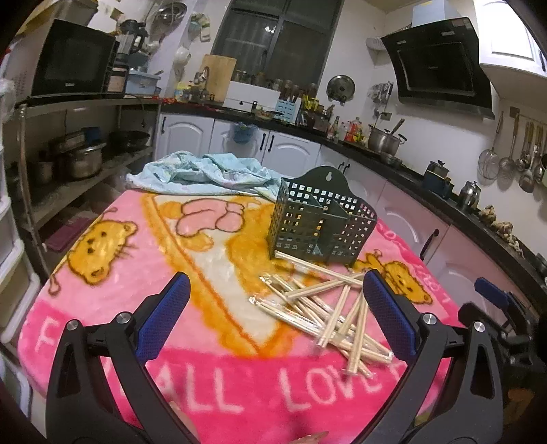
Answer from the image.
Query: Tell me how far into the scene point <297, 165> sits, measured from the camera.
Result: Roughly 62.8 inches from the viewpoint.
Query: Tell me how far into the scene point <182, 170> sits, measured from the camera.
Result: Roughly 19.9 inches from the viewpoint.
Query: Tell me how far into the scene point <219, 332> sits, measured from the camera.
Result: Roughly 8.2 inches from the viewpoint.
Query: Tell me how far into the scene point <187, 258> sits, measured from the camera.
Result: Roughly 11.7 inches from the viewpoint.
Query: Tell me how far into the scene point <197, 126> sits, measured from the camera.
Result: Roughly 53.1 inches from the viewpoint.
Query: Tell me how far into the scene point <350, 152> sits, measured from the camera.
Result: Roughly 44.5 inches from the viewpoint.
